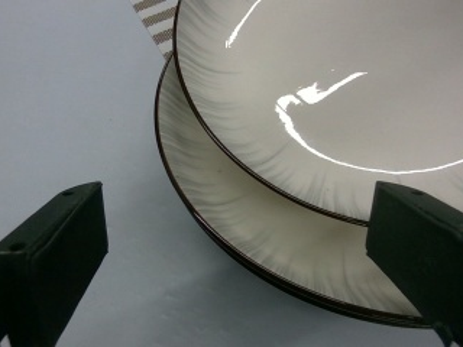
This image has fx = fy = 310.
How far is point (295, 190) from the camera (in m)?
0.134
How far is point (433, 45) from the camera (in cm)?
15.2
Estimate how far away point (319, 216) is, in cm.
12.7
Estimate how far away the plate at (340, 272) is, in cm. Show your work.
True size ≈ 10.5 cm
Edges: (157, 120), (392, 323)
Size in pixels = √((392 - 157)² + (323 - 120)²) = 311 px
Distance from the camera = focal length · true size / size in pixels = 310 · 10.5 / 311 = 10.5 cm
